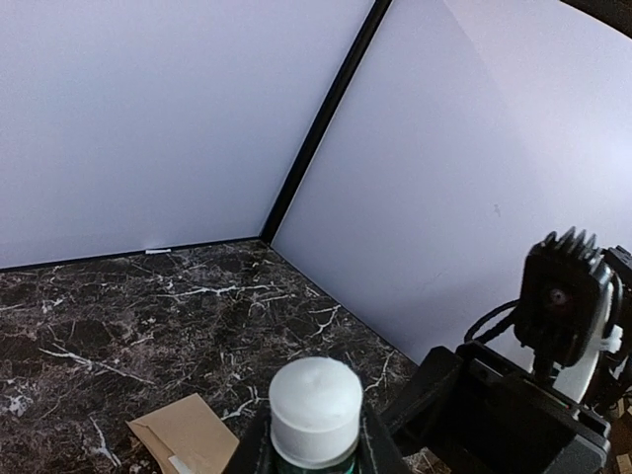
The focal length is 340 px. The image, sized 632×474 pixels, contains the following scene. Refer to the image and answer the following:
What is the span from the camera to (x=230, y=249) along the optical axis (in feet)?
2.693

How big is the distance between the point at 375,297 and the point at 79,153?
0.738m

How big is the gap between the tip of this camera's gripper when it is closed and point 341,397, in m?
0.035

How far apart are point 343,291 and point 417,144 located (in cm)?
43.1

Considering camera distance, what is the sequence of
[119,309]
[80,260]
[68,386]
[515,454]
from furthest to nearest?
[80,260] → [119,309] → [68,386] → [515,454]

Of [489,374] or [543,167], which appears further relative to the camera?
[543,167]

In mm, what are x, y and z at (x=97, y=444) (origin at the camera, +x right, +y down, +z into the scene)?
(-237, 232, 282)

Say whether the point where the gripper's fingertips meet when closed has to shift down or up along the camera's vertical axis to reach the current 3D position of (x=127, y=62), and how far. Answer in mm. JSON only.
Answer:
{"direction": "up", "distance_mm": 329}

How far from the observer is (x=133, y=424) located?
32.8 cm

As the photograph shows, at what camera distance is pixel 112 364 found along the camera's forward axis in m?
0.387

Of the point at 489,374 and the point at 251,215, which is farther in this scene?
the point at 251,215

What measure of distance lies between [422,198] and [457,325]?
0.315 m

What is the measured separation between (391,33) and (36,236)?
0.925 meters

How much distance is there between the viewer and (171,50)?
475 mm

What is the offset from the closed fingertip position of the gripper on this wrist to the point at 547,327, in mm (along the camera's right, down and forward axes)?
(97, -17, 21)

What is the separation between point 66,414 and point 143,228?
0.425m

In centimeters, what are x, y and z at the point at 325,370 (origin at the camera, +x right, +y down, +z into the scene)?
(0.4, 2.9, 7.1)

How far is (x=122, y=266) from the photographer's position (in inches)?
22.49

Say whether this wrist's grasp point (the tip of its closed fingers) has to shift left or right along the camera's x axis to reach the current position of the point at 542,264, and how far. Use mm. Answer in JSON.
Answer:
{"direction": "right", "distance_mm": 88}

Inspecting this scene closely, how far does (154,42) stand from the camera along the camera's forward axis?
44.2 cm

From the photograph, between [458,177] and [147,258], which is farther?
[458,177]

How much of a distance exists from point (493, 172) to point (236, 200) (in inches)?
24.34

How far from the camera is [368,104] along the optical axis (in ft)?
2.697

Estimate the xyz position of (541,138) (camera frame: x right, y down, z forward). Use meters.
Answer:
(0.511, -0.219, 0.598)

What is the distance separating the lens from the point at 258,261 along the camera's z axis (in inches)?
32.88

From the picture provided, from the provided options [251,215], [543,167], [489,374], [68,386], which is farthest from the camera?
[251,215]

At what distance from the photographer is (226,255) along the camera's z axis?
78.9cm
